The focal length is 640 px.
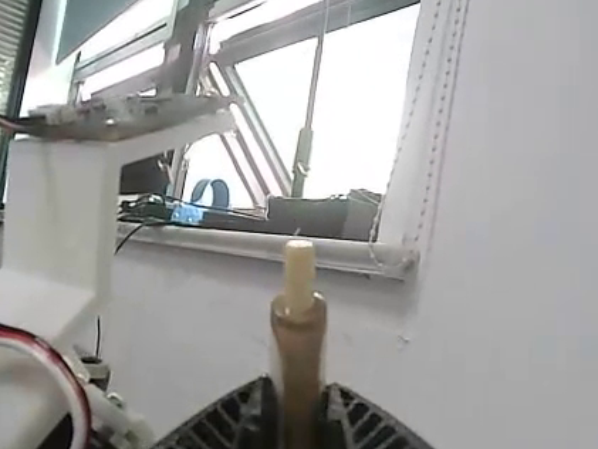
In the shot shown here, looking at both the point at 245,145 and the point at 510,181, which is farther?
the point at 245,145

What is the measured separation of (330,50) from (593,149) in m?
0.746

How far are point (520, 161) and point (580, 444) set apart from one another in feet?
0.813

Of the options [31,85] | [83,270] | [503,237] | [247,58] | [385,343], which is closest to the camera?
[83,270]

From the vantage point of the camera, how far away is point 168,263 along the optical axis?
1093 millimetres

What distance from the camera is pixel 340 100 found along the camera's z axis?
1139 millimetres

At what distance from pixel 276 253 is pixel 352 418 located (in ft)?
2.219

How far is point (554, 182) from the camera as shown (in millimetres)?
540

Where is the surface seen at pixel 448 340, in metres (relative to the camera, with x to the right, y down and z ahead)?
(0.141, 0.109, 0.590)

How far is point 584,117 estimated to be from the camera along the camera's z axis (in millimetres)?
531

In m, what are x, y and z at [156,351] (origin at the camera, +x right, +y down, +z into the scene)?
(-0.234, 0.210, 1.064)

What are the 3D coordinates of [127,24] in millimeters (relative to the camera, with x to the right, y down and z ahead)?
(-554, -645, 2181)

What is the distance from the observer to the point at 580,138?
53.0 centimetres

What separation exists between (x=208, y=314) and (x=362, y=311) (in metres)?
0.339

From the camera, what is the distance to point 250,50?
4.939 feet

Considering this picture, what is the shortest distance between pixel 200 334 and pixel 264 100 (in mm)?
693

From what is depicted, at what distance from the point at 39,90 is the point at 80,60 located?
7.35 inches

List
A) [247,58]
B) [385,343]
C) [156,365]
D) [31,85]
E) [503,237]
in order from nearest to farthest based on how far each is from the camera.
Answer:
1. [503,237]
2. [385,343]
3. [156,365]
4. [247,58]
5. [31,85]

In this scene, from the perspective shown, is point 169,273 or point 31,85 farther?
point 31,85

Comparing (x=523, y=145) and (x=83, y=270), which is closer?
(x=83, y=270)

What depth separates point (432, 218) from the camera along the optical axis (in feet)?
2.098

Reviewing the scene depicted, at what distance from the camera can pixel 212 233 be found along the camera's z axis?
3.063 feet

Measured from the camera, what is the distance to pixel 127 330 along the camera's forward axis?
117.5 cm
